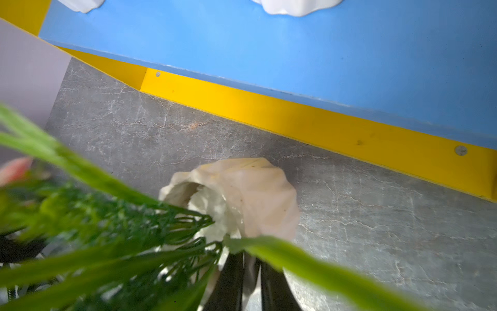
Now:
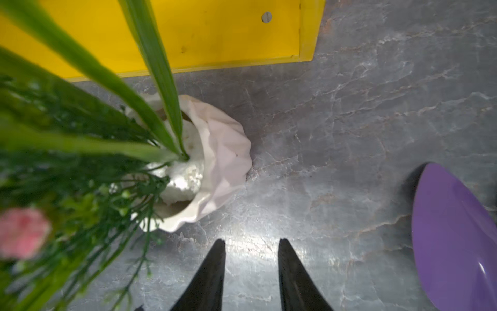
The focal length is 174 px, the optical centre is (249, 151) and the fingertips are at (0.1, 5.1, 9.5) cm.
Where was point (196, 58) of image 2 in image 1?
[367, 153]
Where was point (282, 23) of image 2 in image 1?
[477, 164]
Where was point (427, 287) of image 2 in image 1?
out of view
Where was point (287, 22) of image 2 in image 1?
[484, 166]
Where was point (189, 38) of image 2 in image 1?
[367, 136]
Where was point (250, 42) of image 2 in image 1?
[434, 164]
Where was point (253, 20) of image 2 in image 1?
[441, 147]
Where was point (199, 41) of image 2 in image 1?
[377, 142]
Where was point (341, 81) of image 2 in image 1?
out of view
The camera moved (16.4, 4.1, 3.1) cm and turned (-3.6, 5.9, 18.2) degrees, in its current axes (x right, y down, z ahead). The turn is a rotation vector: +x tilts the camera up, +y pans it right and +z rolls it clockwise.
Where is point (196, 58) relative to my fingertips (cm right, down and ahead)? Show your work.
Match in image 1: (367, 153)
Lens distortion: small
Corrected for the turn = (367, 153) rotated by (3.6, -5.9, -18.2) degrees = (337, 110)
Disparity in x = 337 - 196 = 141 px
Pixels from centre = 337 - 249 = 88 px
Depth = (focal length · move right - pixels from centre · move ahead) / disparity = (174 · 16.4 - 88 · 3.1) / 141 = (2853.6 - 272.8) / 141 = 2580.8 / 141 = 18.3 cm
Right of the camera ≈ -5.6 cm
Down from the camera ≈ -9.1 cm
Offset = (right, down, depth) - fingertips = (-5.6, -9.1, 18.3) - (0.1, 5.1, 9.5) = (-5.7, -14.2, 8.8) cm
Would closing now pinch that exact spot? no
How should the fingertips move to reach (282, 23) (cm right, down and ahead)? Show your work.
Match in image 1: (477, 164)
Lens distortion: small
Corrected for the turn = (477, 164) rotated by (3.6, -5.9, -18.2) degrees = (428, 91)
Disparity in x = 428 - 282 = 146 px
Pixels from centre = 428 - 249 = 179 px
Depth = (focal length · move right - pixels from centre · move ahead) / disparity = (174 · 16.4 - 179 · 3.1) / 146 = (2853.6 - 554.9) / 146 = 2298.7 / 146 = 15.7 cm
Right of the camera ≈ 3.0 cm
Down from the camera ≈ -10.6 cm
Offset = (right, down, depth) - fingertips = (3.0, -10.6, 15.7) - (0.1, 5.1, 9.5) = (2.9, -15.7, 6.2) cm
Would closing now pinch that exact spot? no
